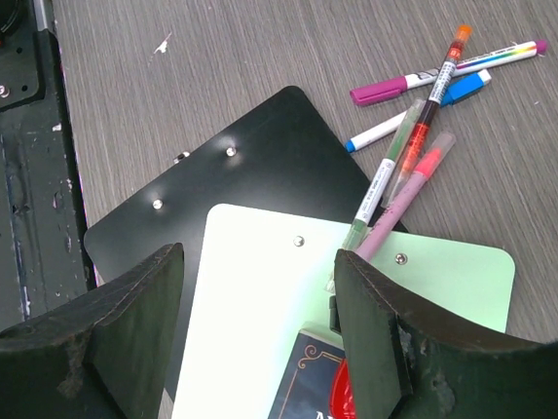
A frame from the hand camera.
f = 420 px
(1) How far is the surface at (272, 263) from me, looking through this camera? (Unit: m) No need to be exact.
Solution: 0.31
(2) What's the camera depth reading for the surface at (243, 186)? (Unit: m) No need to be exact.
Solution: 0.33
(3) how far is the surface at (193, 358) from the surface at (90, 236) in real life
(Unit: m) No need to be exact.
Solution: 0.13
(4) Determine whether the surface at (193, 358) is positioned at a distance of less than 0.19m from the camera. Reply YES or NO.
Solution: NO.
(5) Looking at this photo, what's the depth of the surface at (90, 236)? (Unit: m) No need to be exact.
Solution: 0.34
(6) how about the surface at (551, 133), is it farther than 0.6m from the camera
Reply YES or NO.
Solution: NO.
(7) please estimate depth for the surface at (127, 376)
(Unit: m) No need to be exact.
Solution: 0.09
